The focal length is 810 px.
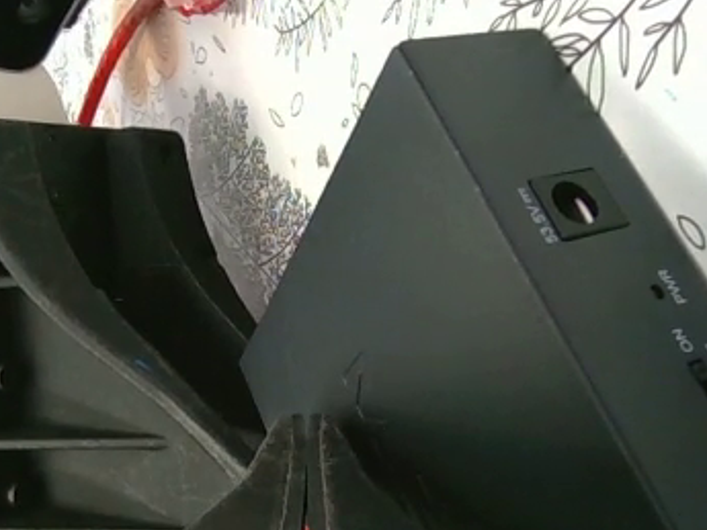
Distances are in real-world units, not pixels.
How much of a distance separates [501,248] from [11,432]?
140mm

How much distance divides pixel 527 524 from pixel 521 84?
5.8 cm

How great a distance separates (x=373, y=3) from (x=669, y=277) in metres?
0.082

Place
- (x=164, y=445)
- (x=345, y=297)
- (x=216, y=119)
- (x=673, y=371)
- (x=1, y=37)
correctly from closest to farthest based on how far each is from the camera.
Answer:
(x=673, y=371) → (x=345, y=297) → (x=164, y=445) → (x=1, y=37) → (x=216, y=119)

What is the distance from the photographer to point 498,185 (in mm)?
100

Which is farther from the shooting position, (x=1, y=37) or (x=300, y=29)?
(x=1, y=37)

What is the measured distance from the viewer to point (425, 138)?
0.106m

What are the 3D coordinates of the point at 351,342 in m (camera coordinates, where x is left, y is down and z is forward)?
(0.000, 0.013, 0.134)

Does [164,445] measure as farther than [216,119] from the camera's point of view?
No

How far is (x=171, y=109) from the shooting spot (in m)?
0.269

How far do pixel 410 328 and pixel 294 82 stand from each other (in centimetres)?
9.1

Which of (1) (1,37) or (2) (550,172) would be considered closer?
(2) (550,172)

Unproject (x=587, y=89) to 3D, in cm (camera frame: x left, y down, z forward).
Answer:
(-3.2, -2.4, 11.5)

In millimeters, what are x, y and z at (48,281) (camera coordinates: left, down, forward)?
(68, 4, 178)

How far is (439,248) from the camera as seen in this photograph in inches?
4.23

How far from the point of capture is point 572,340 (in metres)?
0.091

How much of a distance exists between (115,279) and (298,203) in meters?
0.061

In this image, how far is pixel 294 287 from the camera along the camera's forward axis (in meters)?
0.150

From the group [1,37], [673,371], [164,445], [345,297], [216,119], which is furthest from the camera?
[216,119]

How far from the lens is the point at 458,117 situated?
0.104 metres

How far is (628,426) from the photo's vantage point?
0.087 m

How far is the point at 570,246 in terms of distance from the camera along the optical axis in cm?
9.8

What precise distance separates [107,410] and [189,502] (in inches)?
1.14
